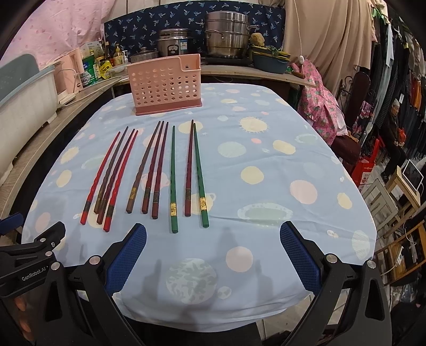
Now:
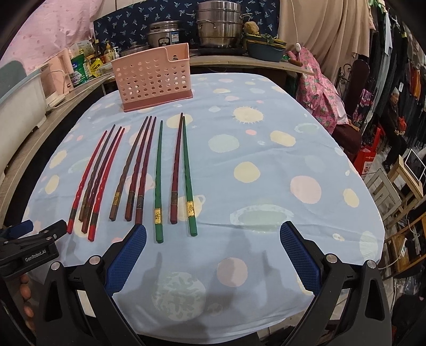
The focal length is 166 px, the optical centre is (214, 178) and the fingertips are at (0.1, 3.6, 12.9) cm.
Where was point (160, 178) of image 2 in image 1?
[174, 177]
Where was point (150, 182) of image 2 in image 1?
[165, 180]
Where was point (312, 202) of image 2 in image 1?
[309, 203]
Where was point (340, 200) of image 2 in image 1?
[335, 203]
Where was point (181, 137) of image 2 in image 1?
[193, 142]
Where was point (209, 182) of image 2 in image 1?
[219, 183]
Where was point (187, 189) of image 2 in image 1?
[200, 187]
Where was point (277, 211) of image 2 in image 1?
[279, 209]
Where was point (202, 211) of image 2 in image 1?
[213, 207]
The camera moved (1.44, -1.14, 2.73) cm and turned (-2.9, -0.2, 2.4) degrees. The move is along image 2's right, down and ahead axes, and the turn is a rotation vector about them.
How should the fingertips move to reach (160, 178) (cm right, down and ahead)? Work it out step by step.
In image 1: (174, 177)
Lens distortion: too large to triangulate
Depth by eye: about 21.1 cm
Right of the camera: about -7.1 cm
Down from the camera: about -0.1 cm
Offset = (right, down, depth) - fingertips = (-7.1, -0.1, 21.1) - (0.1, 3.6, 12.9) = (-7.2, -3.7, 8.2) cm
Would the fingertips close on that exact spot? no
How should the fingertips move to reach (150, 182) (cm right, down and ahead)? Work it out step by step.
In image 1: (165, 180)
Lens distortion: too large to triangulate
Depth by eye: about 21.1 cm
Right of the camera: about -8.5 cm
Down from the camera: about 0.5 cm
Offset = (right, down, depth) - fingertips = (-8.5, 0.5, 21.1) - (0.1, 3.6, 12.9) = (-8.6, -3.1, 8.2) cm
Would the fingertips close on that exact spot? no
